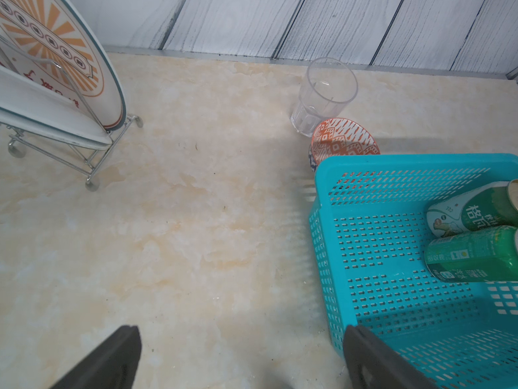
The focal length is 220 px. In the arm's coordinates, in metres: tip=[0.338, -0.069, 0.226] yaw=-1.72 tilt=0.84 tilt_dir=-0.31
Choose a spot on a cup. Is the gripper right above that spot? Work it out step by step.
Cup: pixel (317, 106)
Going straight down, the gripper lands at: (206, 304)
Offset right in the image ≈ 0.153 m
Offset up in the image ≈ 0.260 m
Image right, in the arm's axes = (cos(yaw), sin(yaw)) = (cos(-1.72), sin(-1.72)) = (-0.149, -0.989)
Image up, in the arm's axes = (-sin(yaw), cos(yaw)) = (0.989, -0.149)
Move = offset right × image right + offset up × image up = 0.153 × (-0.149, -0.989) + 0.260 × (0.989, -0.149) = (0.234, -0.190) m
Goal = tip + move = (0.338, -0.069) + (0.234, -0.190) = (0.572, -0.259) m
Length of the move = √(0.234² + (-0.190)²) = 0.301 m
Lined up (within 0.02 m)? 0.301 ≥ 0.02, so no
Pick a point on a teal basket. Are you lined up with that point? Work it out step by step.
Teal basket: pixel (466, 330)
Going straight down, the gripper lands at: (206, 304)
Offset right in the image ≈ 0.386 m
Offset up in the image ≈ -0.038 m
Image right, in the arm's axes = (cos(yaw), sin(yaw)) = (cos(-1.72), sin(-1.72)) = (-0.149, -0.989)
Image up, in the arm's axes = (-sin(yaw), cos(yaw)) = (0.989, -0.149)
Move = offset right × image right + offset up × image up = 0.386 × (-0.149, -0.989) + (-0.038) × (0.989, -0.149) = (-0.095, -0.376) m
Goal = tip + move = (0.338, -0.069) + (-0.095, -0.376) = (0.243, -0.445) m
Length of the move = √((-0.095)² + (-0.376)²) = 0.388 m
Lined up (within 0.02 m)? 0.388 ≥ 0.02, so no
